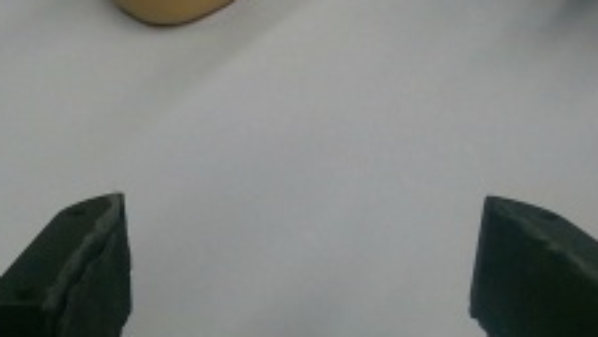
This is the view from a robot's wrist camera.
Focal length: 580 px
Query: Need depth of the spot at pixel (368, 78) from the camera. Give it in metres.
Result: 0.283 m
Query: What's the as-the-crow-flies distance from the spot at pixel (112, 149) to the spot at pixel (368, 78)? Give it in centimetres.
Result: 12.5 cm
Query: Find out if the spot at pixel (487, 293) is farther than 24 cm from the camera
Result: Nope
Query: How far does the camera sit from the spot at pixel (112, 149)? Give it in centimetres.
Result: 23.7 cm
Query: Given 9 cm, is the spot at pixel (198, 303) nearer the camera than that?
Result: Nope
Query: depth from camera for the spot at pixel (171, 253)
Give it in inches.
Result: 8.3 in
